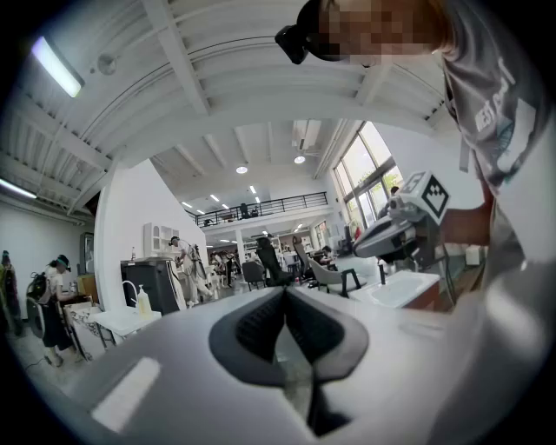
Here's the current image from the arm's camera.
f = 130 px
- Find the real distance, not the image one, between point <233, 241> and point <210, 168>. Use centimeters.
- roughly 455.4 cm
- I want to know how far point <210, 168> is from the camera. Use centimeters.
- It's roughly 680.7 cm from the lens.
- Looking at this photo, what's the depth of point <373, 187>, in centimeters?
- 423.0 cm, roughly.
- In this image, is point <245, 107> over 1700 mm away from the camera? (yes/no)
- no
